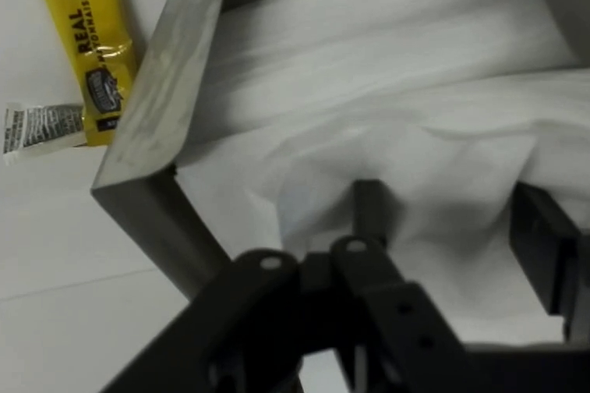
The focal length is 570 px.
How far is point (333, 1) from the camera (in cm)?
19.1
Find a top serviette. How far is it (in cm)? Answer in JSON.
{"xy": [459, 160], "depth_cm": 14.7}
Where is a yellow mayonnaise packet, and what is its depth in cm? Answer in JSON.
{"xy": [78, 8], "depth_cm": 21.5}
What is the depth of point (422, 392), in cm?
7.6
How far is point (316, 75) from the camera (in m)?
0.163
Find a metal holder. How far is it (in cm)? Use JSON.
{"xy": [163, 83], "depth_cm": 16.3}
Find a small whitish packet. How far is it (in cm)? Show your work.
Location: (42, 128)
Endpoints: (4, 135), (82, 125)
Span in the image = sqrt((82 - 4)^2 + (135 - 125)^2) = 79 px
Real span ≈ 3.2 cm
Depth = focal length * real span / span in the image = 570 * 3.2 / 79 = 23.1 cm
